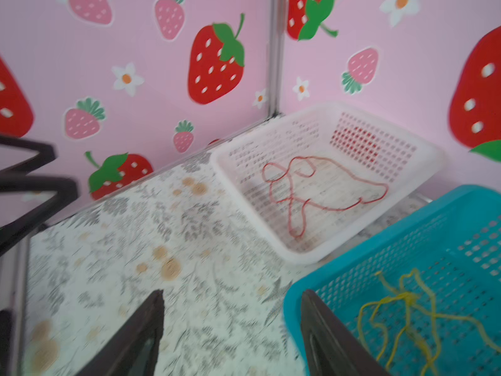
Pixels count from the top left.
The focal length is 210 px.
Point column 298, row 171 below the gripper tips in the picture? No
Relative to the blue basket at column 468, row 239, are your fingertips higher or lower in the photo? Lower
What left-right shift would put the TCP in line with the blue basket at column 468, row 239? Right: 36.4 cm
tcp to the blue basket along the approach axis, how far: 18.6 cm
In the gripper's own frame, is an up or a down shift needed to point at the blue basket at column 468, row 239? Down
